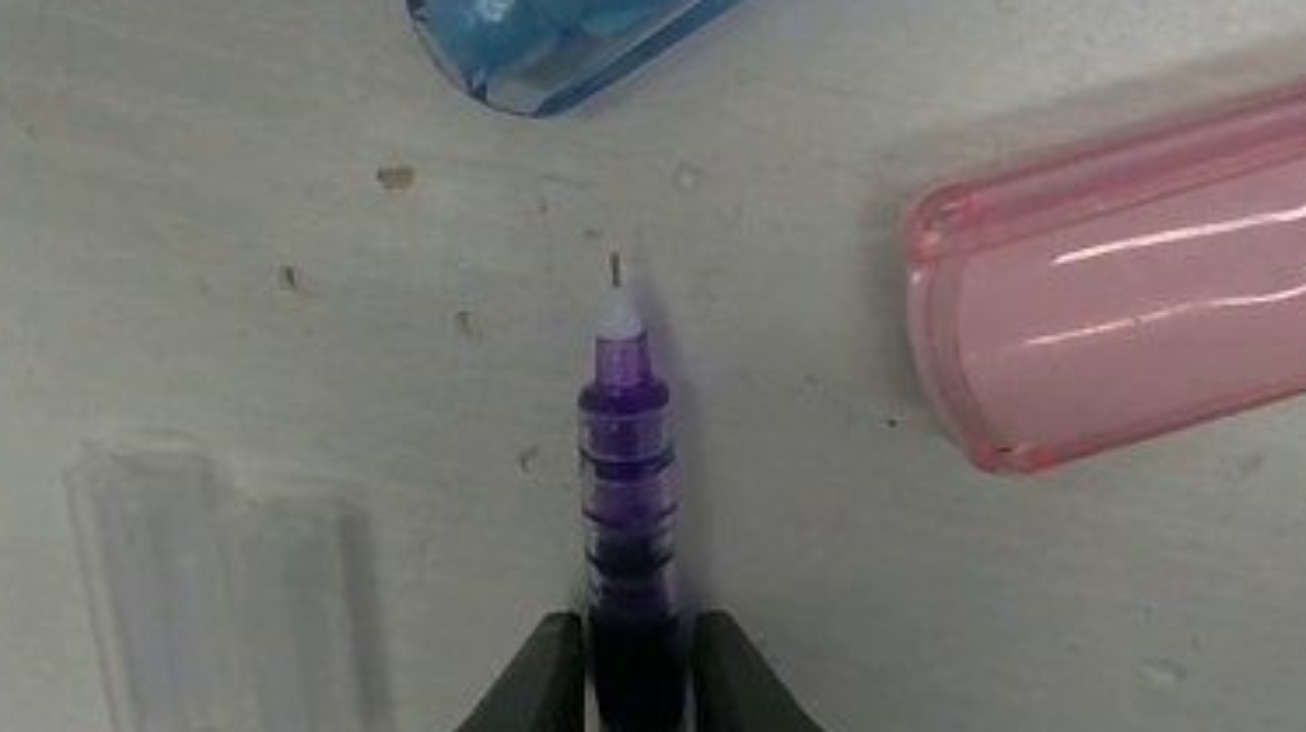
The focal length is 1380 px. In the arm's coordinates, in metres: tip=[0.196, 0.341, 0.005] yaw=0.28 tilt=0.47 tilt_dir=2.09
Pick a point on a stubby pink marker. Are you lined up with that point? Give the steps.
Stubby pink marker: at (1153, 281)
Where the gripper would land: (641, 617)
Error right in the picture ≈ 0.045 m
Error up in the picture ≈ 0.043 m
Picture right, in the arm's axes = (cos(yaw), sin(yaw)) = (cos(0.28), sin(0.28)) = (0.961, 0.276)
Picture up, in the arm's axes = (-sin(yaw), cos(yaw)) = (-0.276, 0.961)
Move = error right · picture right + error up · picture up = 0.045 · (0.961, 0.276) + 0.043 · (-0.276, 0.961) = (0.031, 0.054) m
Goal = tip + move = (0.196, 0.341) + (0.031, 0.054) = (0.227, 0.395) m
Length of the move = √(0.031² + 0.054²) = 0.062 m
Lined up (within 0.02 m)? 0.062 ≥ 0.02, so no
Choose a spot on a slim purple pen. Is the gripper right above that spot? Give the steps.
Slim purple pen: at (621, 404)
Where the gripper would land: (641, 617)
Error right in the picture ≈ -0.001 m
Error up in the picture ≈ 0.027 m
Picture right, in the arm's axes = (cos(yaw), sin(yaw)) = (cos(0.28), sin(0.28)) = (0.961, 0.276)
Picture up, in the arm's axes = (-sin(yaw), cos(yaw)) = (-0.276, 0.961)
Move = error right · picture right + error up · picture up = -0.001 · (0.961, 0.276) + 0.027 · (-0.276, 0.961) = (-0.008, 0.026) m
Goal = tip + move = (0.196, 0.341) + (-0.008, 0.026) = (0.188, 0.367) m
Length of the move = √((-0.008)² + 0.026²) = 0.027 m
Lined up (within 0.02 m)? 0.027 ≥ 0.02, so no
